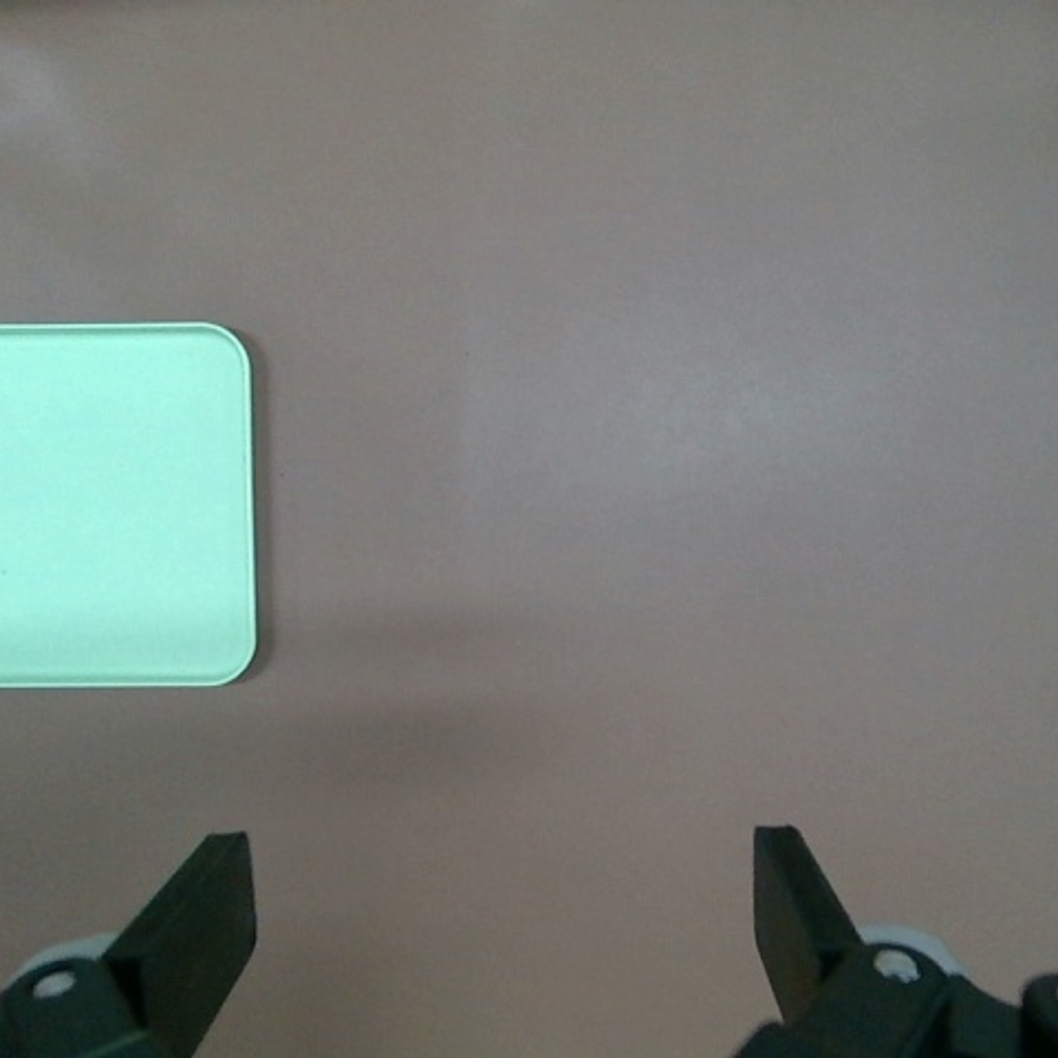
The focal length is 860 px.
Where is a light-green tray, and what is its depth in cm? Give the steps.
Position in the image: (54, 474)
Opposite edges: (52, 327), (52, 684)
Span in the image = 684 − 327 = 357 px
Physical span ≈ 26.7 cm
Depth = focal length × physical span / span in the image = 860 × 26.7 / 357 = 64.3 cm
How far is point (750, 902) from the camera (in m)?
0.647
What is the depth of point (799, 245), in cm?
62.4
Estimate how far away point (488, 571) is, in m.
0.637
